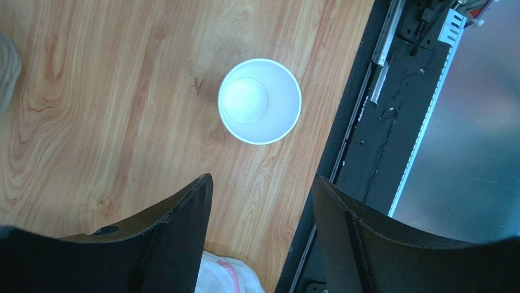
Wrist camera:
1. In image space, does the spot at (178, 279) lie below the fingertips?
yes
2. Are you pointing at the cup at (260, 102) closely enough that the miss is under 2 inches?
no
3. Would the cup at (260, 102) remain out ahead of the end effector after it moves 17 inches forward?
no
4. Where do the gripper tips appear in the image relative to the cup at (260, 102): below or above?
below
